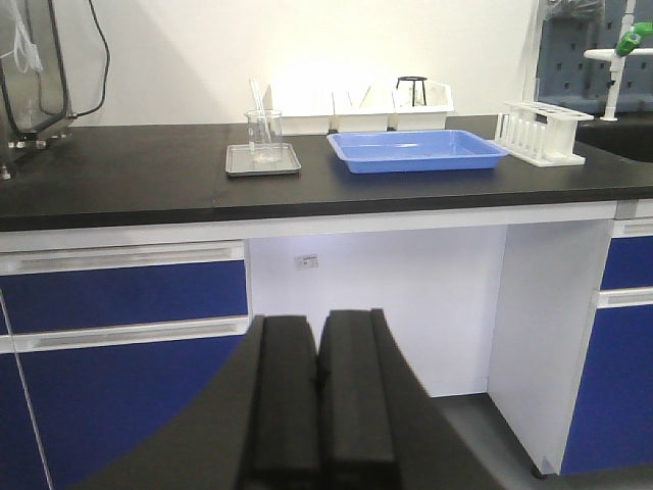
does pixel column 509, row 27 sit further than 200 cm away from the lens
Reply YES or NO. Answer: NO.
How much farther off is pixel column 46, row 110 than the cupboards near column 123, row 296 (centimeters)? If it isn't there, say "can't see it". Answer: 34.1
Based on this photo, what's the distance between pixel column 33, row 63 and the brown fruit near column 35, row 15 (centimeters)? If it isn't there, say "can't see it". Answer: can't see it
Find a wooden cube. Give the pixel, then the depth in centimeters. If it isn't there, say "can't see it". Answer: can't see it
